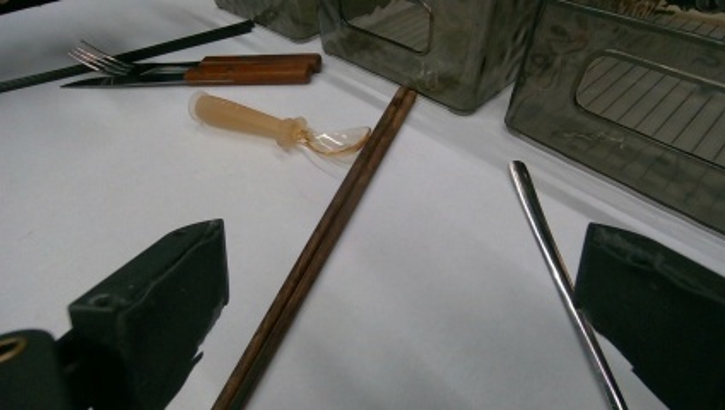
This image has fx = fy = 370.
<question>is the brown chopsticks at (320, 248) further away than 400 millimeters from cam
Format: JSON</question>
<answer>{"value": false}</answer>
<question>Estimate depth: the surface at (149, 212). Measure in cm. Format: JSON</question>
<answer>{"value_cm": 20.1}</answer>
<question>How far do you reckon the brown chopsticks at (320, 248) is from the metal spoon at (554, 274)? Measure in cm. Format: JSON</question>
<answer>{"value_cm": 10.5}</answer>
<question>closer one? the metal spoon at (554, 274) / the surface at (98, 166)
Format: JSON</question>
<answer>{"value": "metal spoon at (554, 274)"}</answer>
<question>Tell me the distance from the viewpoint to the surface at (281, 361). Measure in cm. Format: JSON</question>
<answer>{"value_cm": 14.3}</answer>
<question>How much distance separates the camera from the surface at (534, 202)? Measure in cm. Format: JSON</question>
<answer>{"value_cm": 18.9}</answer>
